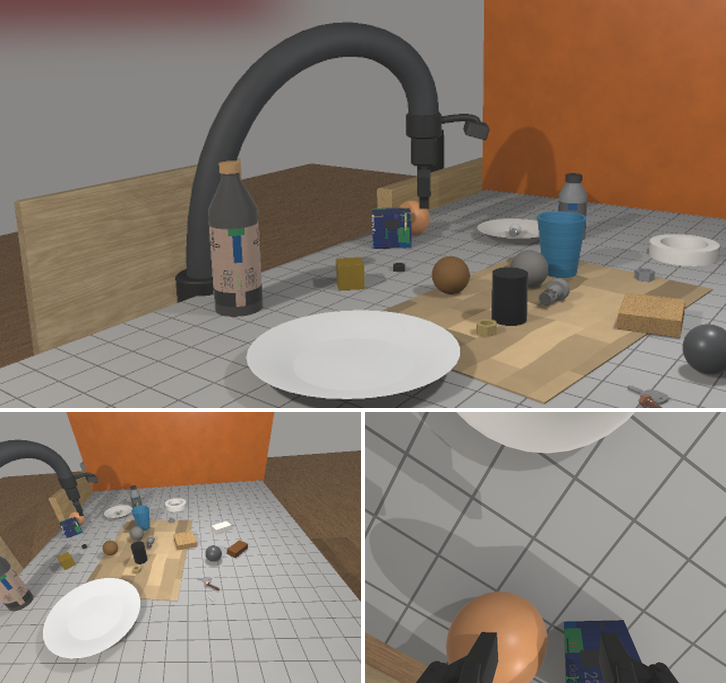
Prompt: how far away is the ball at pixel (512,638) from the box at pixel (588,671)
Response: around 2.0 inches

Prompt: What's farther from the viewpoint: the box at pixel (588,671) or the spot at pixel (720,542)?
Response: the spot at pixel (720,542)

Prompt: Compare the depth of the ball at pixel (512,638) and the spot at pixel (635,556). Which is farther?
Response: the spot at pixel (635,556)

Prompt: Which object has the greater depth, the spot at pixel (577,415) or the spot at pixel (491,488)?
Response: the spot at pixel (491,488)

